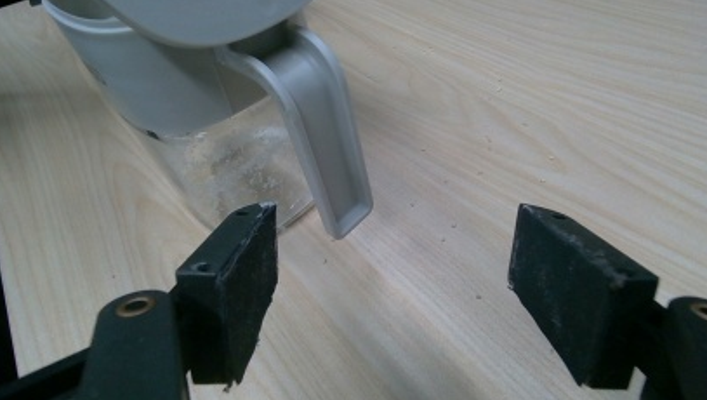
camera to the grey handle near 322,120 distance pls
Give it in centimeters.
~11.6 cm

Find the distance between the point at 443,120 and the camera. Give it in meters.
~0.219 m

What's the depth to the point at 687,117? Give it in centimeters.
~19.7 cm

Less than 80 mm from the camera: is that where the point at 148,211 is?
no

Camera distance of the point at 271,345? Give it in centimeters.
~14.6 cm

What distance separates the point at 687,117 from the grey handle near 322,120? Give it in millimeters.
~205 mm

